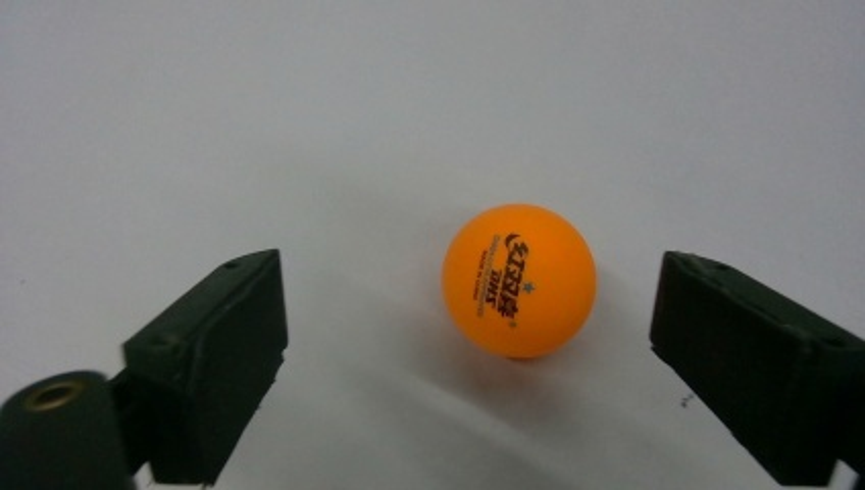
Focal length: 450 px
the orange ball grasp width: 0.036 m.
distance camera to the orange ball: 0.100 m.
